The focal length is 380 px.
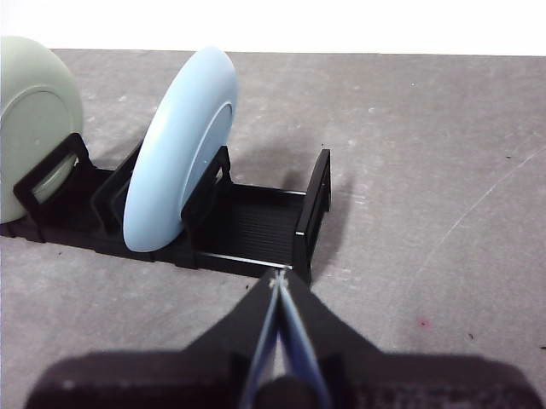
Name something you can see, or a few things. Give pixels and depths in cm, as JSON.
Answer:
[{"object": "blue plate", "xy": [178, 144], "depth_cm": 27.5}, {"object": "rack", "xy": [246, 227], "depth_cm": 41.9}]

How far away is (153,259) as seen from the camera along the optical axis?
1.311 feet

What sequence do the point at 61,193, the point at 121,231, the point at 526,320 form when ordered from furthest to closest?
1. the point at 61,193
2. the point at 121,231
3. the point at 526,320

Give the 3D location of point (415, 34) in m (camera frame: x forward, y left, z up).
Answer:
(0.675, -0.236, 0.296)

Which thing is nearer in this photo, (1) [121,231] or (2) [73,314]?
(2) [73,314]

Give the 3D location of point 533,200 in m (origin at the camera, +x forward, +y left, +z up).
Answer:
(0.411, -0.270, 0.003)

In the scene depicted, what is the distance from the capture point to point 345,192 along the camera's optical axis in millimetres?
451

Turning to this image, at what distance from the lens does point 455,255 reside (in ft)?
1.219

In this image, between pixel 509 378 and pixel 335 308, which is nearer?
pixel 509 378

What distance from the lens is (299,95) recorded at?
0.622 m

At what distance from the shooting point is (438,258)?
37.0 centimetres

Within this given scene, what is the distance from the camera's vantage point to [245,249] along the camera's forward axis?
1.298ft

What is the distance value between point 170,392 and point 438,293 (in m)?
0.335

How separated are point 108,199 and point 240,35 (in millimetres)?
510

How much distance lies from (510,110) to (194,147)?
1.522 ft

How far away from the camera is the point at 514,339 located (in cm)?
30.8

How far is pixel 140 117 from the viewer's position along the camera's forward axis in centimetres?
61.9

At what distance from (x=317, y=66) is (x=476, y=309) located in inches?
19.94
